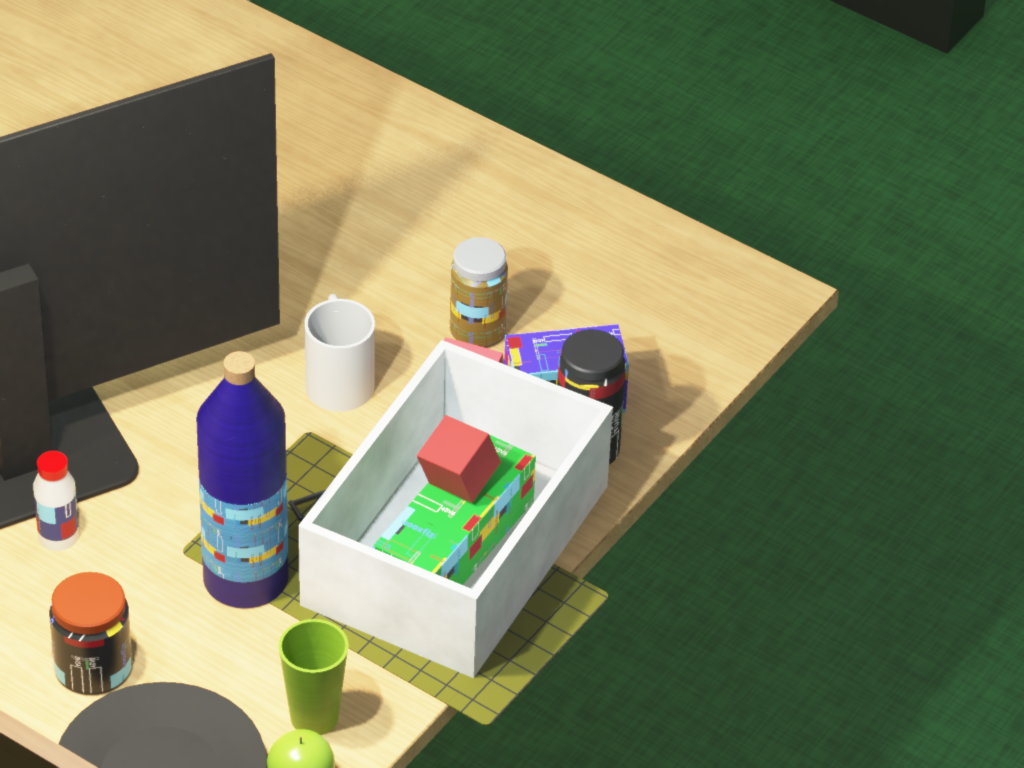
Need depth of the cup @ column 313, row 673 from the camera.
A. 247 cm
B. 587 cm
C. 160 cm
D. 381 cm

D

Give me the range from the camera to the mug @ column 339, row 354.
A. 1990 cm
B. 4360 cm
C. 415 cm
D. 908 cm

C

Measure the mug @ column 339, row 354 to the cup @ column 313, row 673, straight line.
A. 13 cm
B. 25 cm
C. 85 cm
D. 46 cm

D

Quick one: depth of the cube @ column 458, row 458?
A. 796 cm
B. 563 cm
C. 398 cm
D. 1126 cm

C

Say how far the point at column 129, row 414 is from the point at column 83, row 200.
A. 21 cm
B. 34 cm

B

